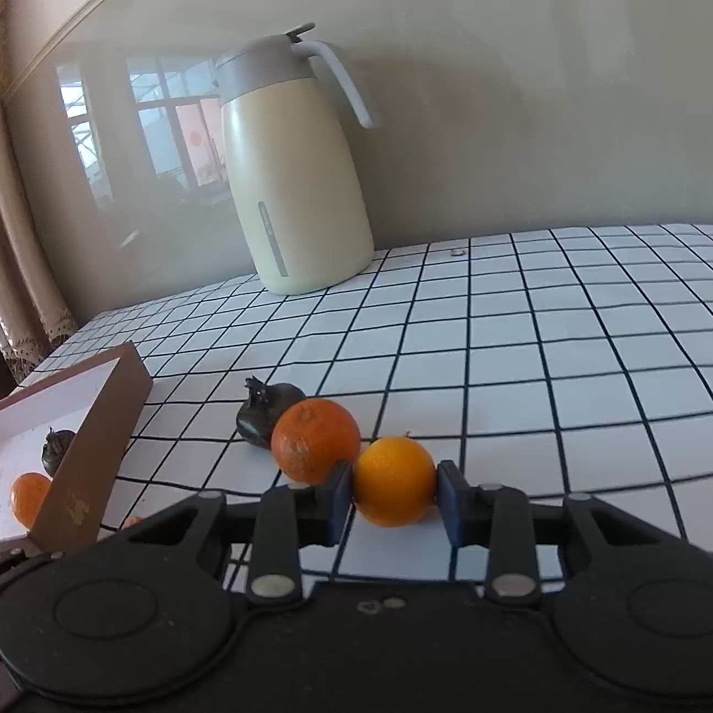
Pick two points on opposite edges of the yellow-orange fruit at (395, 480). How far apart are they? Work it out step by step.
Actual size ≈ 3.1 cm
Opposite edges: (395, 436), (395, 526)
Size in the image = 526 − 436 = 90 px
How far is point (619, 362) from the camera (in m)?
0.219
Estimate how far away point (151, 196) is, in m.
0.489
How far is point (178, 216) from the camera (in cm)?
50.3
